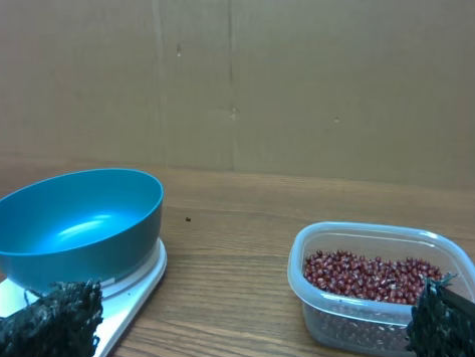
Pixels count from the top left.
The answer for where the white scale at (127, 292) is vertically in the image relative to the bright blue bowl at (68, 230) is down.
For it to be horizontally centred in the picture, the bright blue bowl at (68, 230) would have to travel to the right.
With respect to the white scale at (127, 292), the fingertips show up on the right side of the frame.
